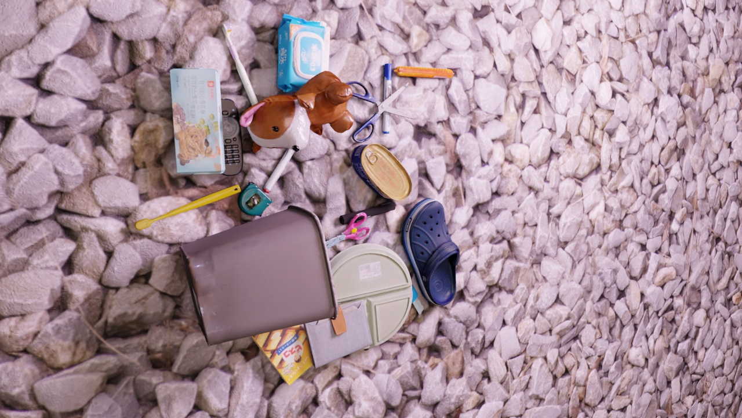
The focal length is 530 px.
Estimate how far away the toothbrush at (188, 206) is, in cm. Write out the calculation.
Opposite edges: (135, 227), (240, 188)
Physical size across the view ≈ 19.7 cm
Size in the image = √((240 − 135)² + (227 − 188)²) = 112 px
Depth = focal length × physical size ÷ size in the image = 530 × 19.7 ÷ 112 = 93.2 cm
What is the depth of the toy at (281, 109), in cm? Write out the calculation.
Opposite edges: (251, 139), (353, 93)
Physical size across the view ≈ 19.8 cm
Size in the image = √((353 − 251)² + (139 − 93)²) = 112 px
Depth = focal length × physical size ÷ size in the image = 530 × 19.8 ÷ 112 = 93.7 cm
